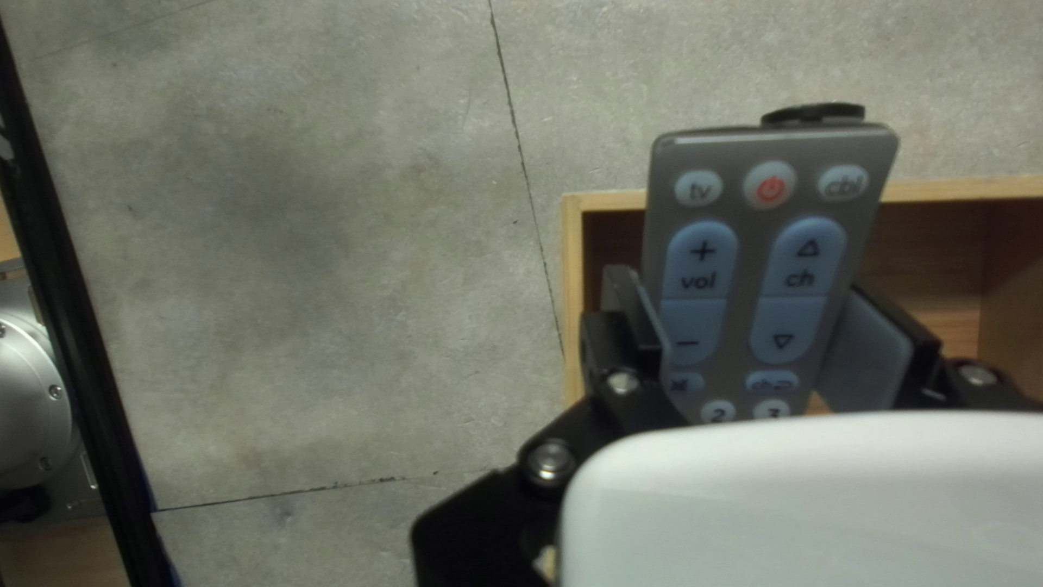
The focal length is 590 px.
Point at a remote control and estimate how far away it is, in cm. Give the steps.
Pixel: (766, 190)
Edges: (642, 251), (854, 271)
Span in pixels = √((854 − 642)² + (271 − 251)²) = 213 px
Real span ≈ 4.7 cm
Distance = focal length × real span / span in pixels = 590 × 4.7 / 213 = 13.0 cm
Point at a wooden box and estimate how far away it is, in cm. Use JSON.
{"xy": [954, 249], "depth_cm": 21.4}
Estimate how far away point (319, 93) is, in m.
0.338
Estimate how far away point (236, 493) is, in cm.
40.5
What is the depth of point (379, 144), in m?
0.337
